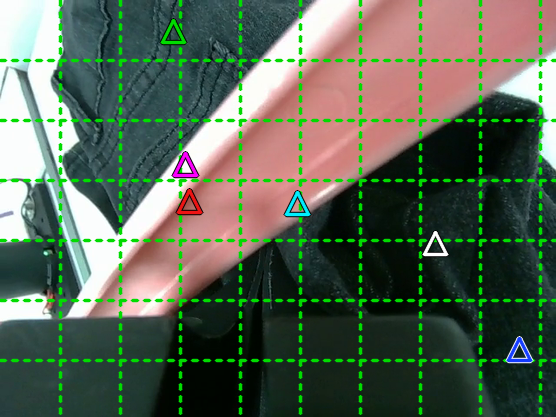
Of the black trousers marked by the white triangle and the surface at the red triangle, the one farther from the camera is the black trousers marked by the white triangle.
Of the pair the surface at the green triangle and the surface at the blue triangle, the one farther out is the surface at the green triangle.
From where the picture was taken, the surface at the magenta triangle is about 7.2 centimeters away.
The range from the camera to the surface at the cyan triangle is 8.0 centimeters.
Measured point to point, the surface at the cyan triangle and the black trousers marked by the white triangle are 5.1 centimeters apart.
